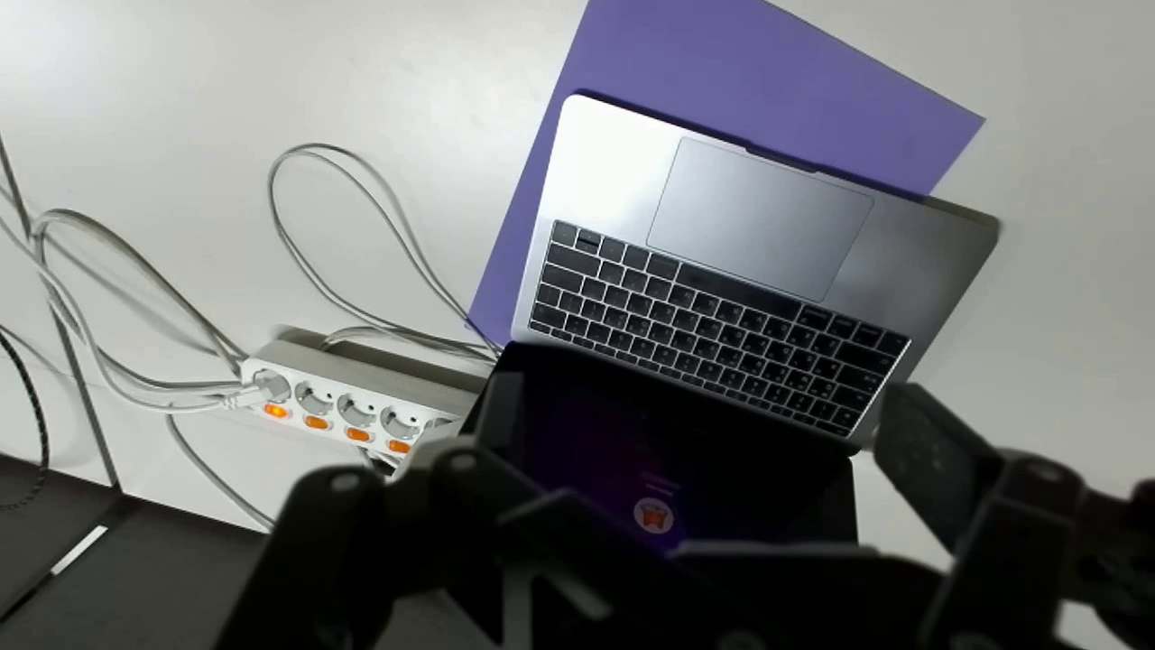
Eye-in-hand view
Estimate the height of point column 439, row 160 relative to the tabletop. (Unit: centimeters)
0.0 centimeters
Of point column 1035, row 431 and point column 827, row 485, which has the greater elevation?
Point column 827, row 485
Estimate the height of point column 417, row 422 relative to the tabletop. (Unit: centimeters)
3.4 centimeters
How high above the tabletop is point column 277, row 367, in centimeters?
3.6 centimeters
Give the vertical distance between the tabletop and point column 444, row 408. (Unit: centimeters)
3.8 centimeters
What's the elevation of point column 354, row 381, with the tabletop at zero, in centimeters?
3.3 centimeters
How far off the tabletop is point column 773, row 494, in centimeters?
7.9 centimeters
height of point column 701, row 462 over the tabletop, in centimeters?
7.1 centimeters
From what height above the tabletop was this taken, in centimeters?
46.4 centimeters
